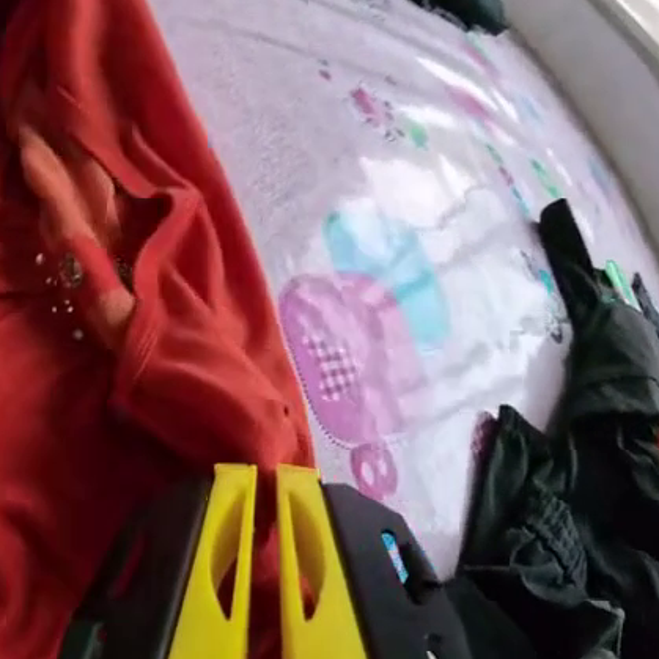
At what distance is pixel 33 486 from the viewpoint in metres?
0.183

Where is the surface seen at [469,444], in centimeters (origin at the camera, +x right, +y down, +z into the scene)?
(13.9, 10.5, 41.4)

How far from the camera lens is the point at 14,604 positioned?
0.148 m

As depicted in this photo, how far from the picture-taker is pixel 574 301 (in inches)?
27.70

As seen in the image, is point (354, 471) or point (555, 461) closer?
point (354, 471)

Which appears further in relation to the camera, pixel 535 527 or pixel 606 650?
pixel 535 527

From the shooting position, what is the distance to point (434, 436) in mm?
388

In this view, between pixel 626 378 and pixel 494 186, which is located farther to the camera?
pixel 494 186

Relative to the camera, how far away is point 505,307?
56.3 centimetres

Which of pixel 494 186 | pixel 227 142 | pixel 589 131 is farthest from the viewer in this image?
pixel 589 131

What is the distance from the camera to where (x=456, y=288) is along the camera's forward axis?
507 millimetres

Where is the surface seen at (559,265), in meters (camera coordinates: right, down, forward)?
(0.390, -0.128, 0.726)

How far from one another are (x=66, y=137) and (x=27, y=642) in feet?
1.017

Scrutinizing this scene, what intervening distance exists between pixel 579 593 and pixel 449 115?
73.2 cm

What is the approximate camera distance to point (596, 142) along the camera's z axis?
1.871 meters

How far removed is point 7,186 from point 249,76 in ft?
1.006

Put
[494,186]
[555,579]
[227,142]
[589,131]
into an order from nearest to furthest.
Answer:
[555,579] → [227,142] → [494,186] → [589,131]

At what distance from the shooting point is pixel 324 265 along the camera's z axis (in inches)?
15.52

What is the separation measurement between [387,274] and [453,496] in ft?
0.713

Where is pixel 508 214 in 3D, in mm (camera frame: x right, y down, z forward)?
(288, -195, 702)

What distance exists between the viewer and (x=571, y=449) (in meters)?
0.468

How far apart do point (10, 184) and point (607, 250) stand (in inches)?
48.88

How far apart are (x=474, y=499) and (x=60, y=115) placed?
462mm
